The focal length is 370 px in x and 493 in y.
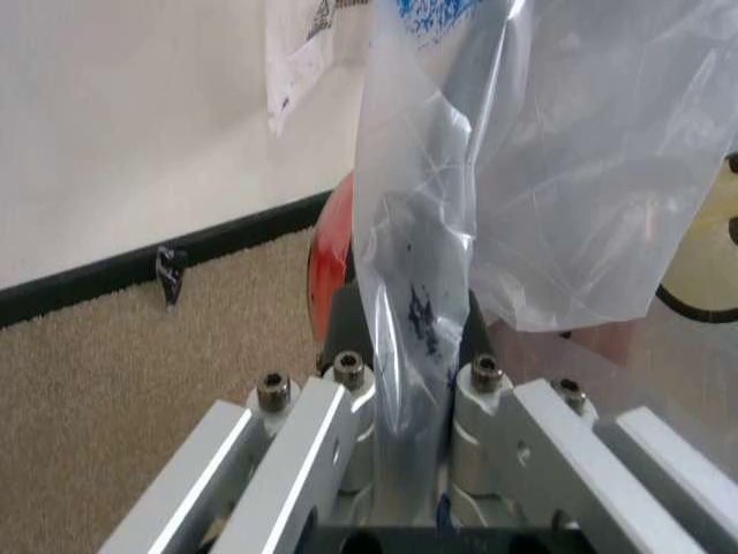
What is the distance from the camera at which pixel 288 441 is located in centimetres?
7.0

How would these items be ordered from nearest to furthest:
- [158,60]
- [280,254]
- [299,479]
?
[299,479] → [158,60] → [280,254]

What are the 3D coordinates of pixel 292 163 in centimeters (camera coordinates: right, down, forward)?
(-10.5, -12.0, 52.2)

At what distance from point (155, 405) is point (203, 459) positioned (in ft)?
1.58

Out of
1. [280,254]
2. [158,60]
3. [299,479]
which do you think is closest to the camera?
[299,479]

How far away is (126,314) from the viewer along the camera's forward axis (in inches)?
20.19

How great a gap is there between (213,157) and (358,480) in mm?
439

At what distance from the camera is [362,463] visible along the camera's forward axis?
3.66 inches

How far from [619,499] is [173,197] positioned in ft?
1.69

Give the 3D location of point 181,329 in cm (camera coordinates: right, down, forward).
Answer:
(-25.9, 5.3, 51.9)

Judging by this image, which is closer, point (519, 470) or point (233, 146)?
point (519, 470)

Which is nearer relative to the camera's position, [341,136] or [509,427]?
[509,427]

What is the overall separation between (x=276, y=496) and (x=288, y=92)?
37.8 cm

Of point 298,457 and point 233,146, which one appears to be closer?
point 298,457

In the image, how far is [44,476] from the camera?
1.396 ft

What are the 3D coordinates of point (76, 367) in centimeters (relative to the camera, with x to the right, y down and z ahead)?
(-37.3, 8.5, 47.6)

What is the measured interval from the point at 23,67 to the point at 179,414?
1.029ft

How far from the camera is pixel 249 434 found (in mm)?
78

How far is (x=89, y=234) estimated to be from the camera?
1.492ft

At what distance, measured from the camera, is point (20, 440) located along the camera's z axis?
436mm

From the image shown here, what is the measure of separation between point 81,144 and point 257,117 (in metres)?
0.18

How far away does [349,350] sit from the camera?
0.10 metres

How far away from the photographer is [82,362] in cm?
48.0
